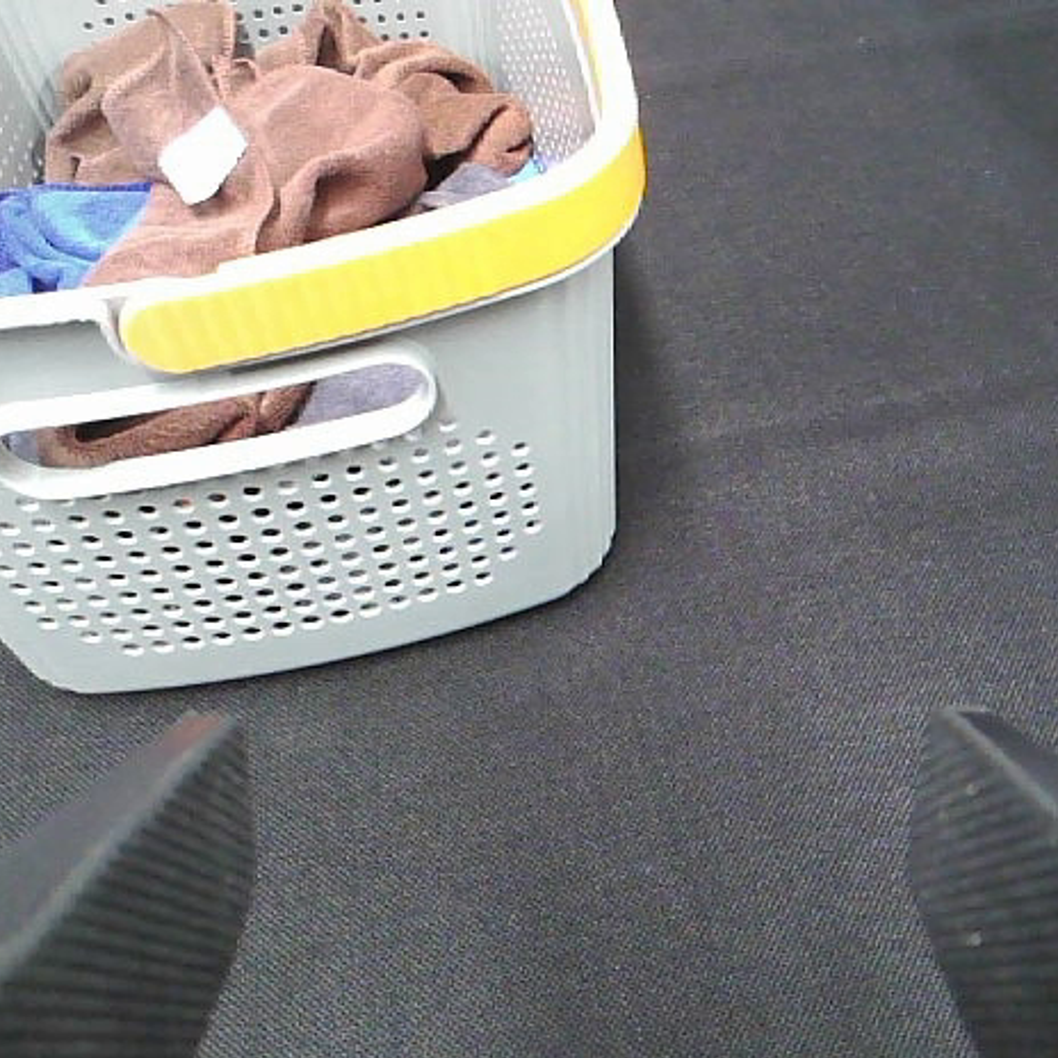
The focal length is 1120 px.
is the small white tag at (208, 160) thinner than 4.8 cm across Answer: yes
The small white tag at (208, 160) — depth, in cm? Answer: Its depth is about 44.1 cm.
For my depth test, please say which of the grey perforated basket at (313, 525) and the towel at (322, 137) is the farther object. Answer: The towel lies farther out.
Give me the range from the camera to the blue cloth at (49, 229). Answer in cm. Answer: It's about 47.4 cm away.
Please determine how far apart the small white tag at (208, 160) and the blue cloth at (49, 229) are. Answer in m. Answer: Straight line: 0.086 m.
